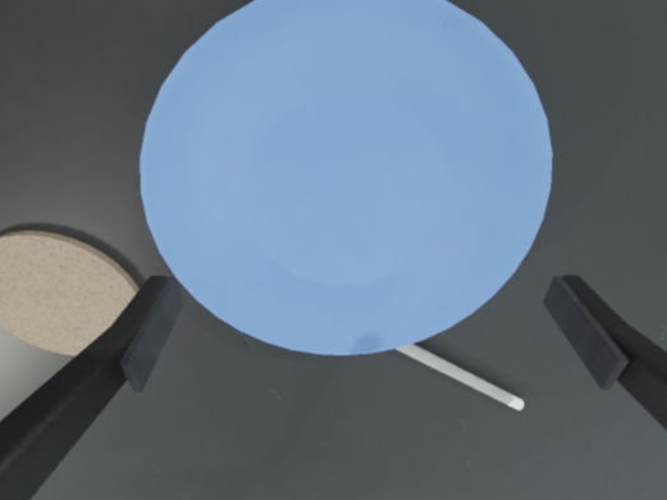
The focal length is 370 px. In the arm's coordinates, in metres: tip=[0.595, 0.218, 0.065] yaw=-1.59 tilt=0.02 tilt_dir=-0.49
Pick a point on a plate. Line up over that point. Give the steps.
Plate: pixel (346, 167)
Spot straight below the gripper: (352, 189)
Gap right in the image ≈ -0.003 m
Gap up in the image ≈ 0.011 m
Image right, in the arm's axes = (cos(yaw), sin(yaw)) = (cos(-1.59), sin(-1.59)) = (-0.019, -1.000)
Image up, in the arm's axes = (-sin(yaw), cos(yaw)) = (1.000, -0.019)
Move = gap right * image right + gap up * image up = -0.003 * (-0.019, -1.000) + 0.011 * (1.000, -0.019) = (0.011, 0.003) m
Target = tip + move = (0.595, 0.218) + (0.011, 0.003) = (0.606, 0.221) m
Distance to move = sqrt(0.011^2 + 0.003^2) = 0.011 m
Lined up to begin with (within 0.02 m)? 0.011 < 0.02, so yes
